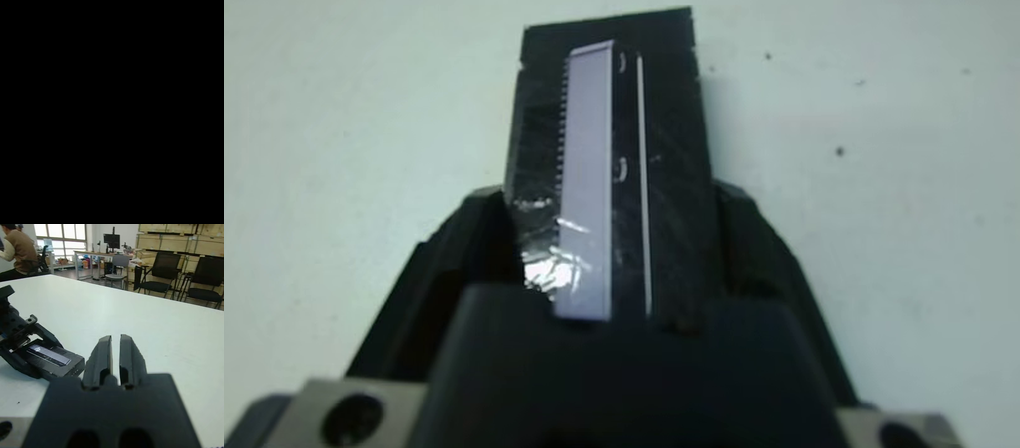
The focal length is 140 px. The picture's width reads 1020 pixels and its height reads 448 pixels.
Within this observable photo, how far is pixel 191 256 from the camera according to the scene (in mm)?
2340

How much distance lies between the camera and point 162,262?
7.876ft

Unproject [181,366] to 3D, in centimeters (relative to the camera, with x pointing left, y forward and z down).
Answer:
(-12.9, 25.0, 5.6)

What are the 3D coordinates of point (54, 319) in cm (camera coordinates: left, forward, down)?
(15.7, 38.4, -4.3)

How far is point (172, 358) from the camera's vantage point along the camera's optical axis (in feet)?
0.880

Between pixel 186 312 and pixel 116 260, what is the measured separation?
2458mm

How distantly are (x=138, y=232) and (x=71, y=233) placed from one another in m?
2.563

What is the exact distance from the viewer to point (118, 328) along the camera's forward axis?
360mm

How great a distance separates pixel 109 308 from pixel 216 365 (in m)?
0.344

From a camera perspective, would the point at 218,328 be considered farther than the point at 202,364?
Yes

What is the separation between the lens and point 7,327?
0.711 feet

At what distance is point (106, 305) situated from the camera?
504 millimetres

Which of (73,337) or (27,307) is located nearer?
(73,337)

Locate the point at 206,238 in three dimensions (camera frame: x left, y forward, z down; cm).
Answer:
(-147.5, 216.4, -152.7)

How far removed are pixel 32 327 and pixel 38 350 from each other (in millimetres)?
40

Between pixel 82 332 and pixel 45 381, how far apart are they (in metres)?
0.152

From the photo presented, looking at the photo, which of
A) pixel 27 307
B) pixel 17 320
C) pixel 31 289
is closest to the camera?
pixel 17 320

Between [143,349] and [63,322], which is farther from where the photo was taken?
[63,322]

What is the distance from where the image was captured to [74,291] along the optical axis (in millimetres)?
655

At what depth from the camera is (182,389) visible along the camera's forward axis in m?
0.206

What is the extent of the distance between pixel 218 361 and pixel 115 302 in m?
0.387

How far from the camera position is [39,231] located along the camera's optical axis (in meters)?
3.759

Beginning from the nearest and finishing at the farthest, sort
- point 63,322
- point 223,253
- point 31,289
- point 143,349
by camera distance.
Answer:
1. point 143,349
2. point 63,322
3. point 31,289
4. point 223,253
